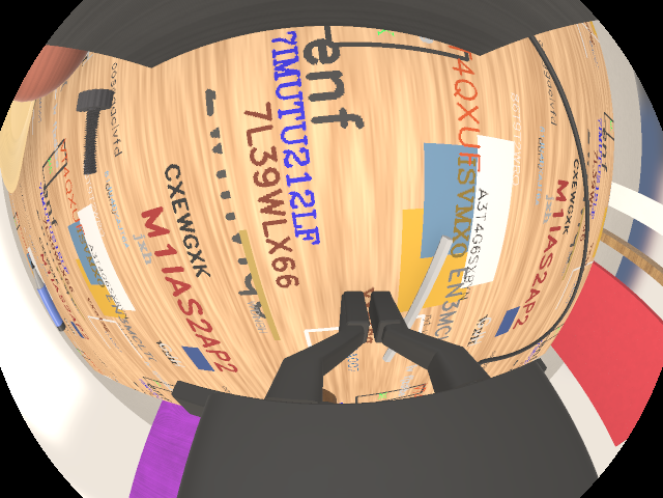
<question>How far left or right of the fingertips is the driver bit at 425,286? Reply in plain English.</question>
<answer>Roughly 0.026 m right.</answer>
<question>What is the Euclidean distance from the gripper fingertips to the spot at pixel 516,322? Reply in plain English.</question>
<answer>Roughly 0.128 m.</answer>
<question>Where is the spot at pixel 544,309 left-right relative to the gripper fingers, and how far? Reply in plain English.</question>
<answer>Just about 0.162 m right.</answer>
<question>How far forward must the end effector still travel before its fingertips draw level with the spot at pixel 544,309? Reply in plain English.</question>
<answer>The spot at pixel 544,309 is 0.007 m ahead.</answer>
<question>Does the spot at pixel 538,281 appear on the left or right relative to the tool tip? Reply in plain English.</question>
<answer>It's right for the spot at pixel 538,281.</answer>
